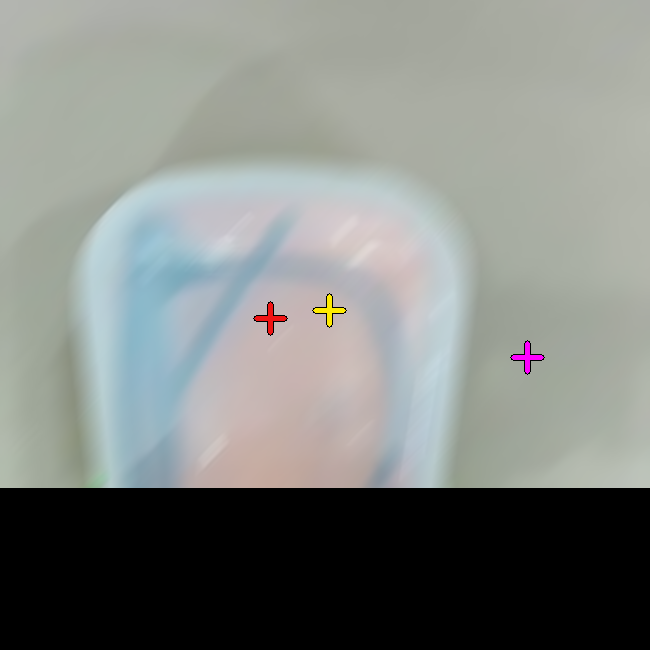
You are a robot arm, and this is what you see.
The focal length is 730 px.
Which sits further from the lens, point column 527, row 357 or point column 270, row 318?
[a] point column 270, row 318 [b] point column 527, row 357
b
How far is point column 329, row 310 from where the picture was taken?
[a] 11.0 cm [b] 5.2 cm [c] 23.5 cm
a
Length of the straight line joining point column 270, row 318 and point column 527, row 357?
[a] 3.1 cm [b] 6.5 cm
b
